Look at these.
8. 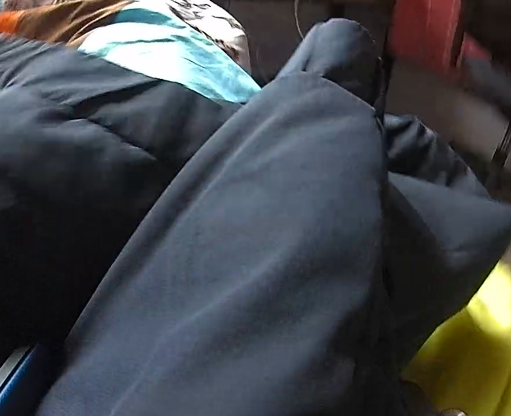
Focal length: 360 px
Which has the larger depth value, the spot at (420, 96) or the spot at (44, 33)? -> The spot at (420, 96).
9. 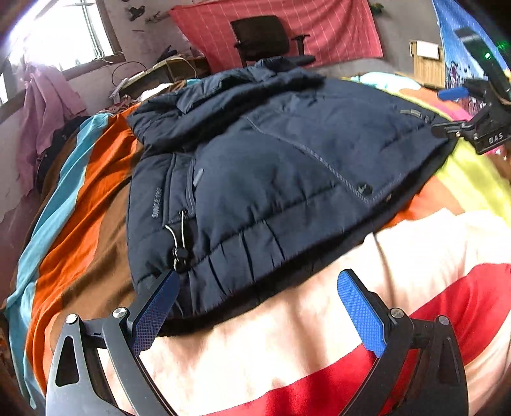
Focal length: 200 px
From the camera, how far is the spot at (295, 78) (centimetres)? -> Roughly 33.5 cm.
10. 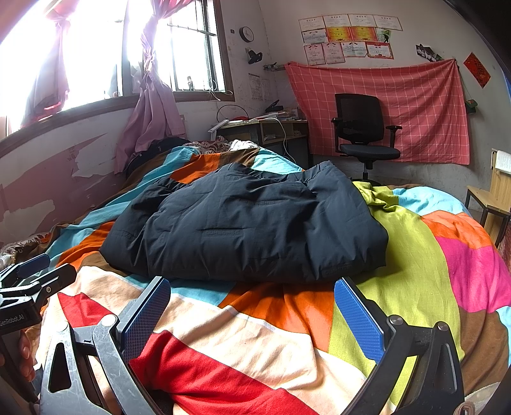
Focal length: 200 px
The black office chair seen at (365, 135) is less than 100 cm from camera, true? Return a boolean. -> False
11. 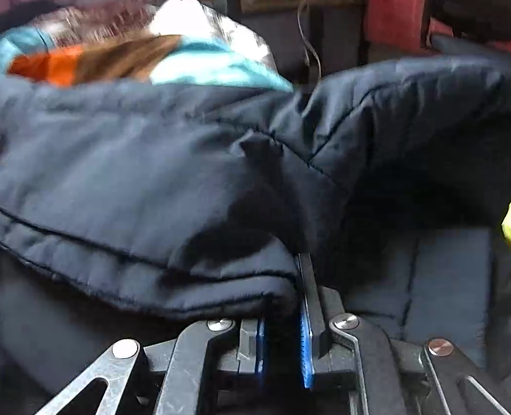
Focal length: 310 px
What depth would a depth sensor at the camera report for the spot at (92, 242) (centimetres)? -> Roughly 9.6 cm.
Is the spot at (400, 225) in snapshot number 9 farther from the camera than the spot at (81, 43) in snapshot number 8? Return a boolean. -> False
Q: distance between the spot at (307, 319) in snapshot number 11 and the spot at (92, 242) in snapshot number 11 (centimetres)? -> Roughly 7.5 cm.
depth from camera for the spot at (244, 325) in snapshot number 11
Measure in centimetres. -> Roughly 8.2 cm.
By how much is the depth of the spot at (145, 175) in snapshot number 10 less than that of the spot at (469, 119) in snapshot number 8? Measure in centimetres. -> 59.3 cm.
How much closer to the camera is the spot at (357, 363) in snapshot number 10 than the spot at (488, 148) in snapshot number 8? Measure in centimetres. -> 109.2 cm.
